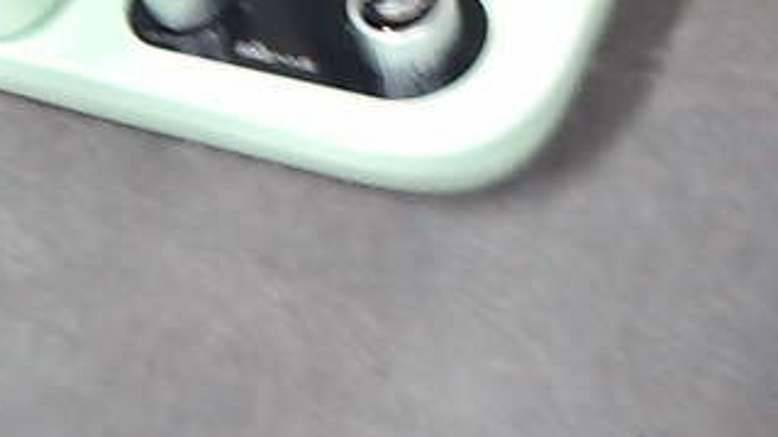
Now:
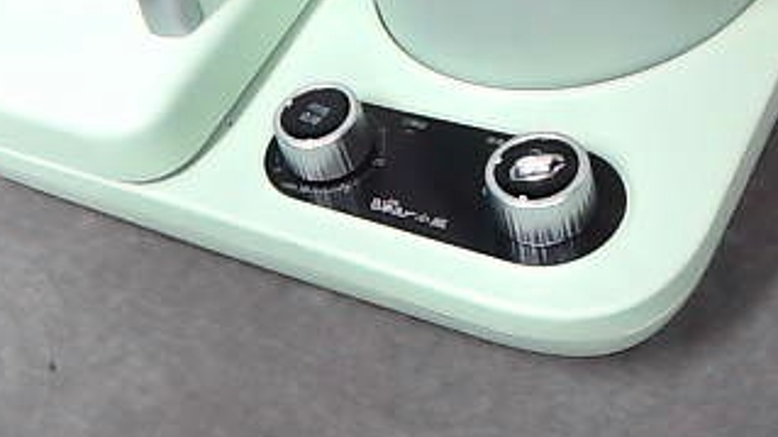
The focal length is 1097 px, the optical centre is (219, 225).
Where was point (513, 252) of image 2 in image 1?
[381, 90]
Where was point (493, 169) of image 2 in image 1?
[358, 6]
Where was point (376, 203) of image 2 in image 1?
[242, 48]
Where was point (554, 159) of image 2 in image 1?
out of view
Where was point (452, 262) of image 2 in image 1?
[322, 105]
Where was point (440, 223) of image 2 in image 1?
[307, 65]
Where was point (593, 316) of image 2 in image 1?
[462, 150]
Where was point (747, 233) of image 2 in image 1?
[612, 60]
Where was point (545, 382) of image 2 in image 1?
[418, 221]
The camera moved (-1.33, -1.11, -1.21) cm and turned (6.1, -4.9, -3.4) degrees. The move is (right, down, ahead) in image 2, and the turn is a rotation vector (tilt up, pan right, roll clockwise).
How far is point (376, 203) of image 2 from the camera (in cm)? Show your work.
Same point in image 1: (242, 48)
Lens distortion: small
Without the rotation = (242, 48) rotated by (-6.1, 4.9, 3.4) degrees = (342, 170)
Shift in x = 342 − 376 = -34 px
Pixels from centre = 342 − 219 = 123 px
Depth = (focal length × move right − pixels from centre × move ahead) / shift = (1097 × (-1.33) − 123 × (-1.21)) / (-34) = (-1459.01 − (-148.83)) / (-34) = -1310.18 / (-34) = 38.5 cm
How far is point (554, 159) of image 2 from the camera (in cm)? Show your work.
Same point in image 1: out of view, so can't triangulate
Depth by eye ≈ 35.6 cm
